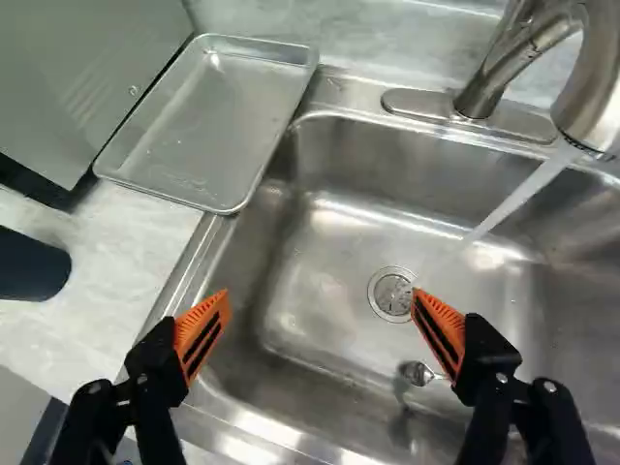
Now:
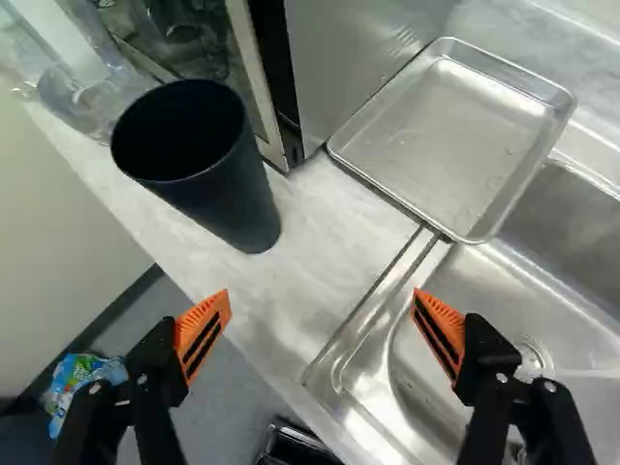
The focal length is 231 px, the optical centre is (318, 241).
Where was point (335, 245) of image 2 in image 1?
[125, 259]
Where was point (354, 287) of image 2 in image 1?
[147, 291]
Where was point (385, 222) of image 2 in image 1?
[170, 220]
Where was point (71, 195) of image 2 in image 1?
out of view
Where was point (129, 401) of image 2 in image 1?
on the gripper
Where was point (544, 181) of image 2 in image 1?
[325, 132]
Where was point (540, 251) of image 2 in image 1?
[369, 191]
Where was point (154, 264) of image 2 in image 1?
hidden
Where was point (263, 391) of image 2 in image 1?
hidden
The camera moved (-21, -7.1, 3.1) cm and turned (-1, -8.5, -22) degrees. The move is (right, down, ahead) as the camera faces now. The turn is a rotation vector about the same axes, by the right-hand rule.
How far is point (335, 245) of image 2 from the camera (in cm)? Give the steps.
In image 1: (125, 259)
Lens distortion: small
Without the rotation = (125, 259) rotated by (1, 8.5, 22) degrees = (183, 193)
Disparity in x = 183 − 335 = -152 px
Pixels from centre = 183 − 318 = -135 px
Depth = (focal length × move right − pixels from centre × move ahead) / disparity = (231 × (-21) − (-135) × 3.1) / (-152) = (-4851 − (-418.5)) / (-152) = -4432.5 / (-152) = 29.2 cm
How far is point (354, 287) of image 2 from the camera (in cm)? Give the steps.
In image 1: (147, 291)
Lens distortion: small
Without the rotation = (147, 291) rotated by (1, 8.5, 22) degrees = (190, 227)
Disparity in x = 190 − 354 = -164 px
Pixels from centre = 190 − 318 = -128 px
Depth = (focal length × move right − pixels from centre × move ahead) / disparity = (231 × (-21) − (-128) × 3.1) / (-164) = (-4851 − (-396.8)) / (-164) = -4454.2 / (-164) = 27.2 cm
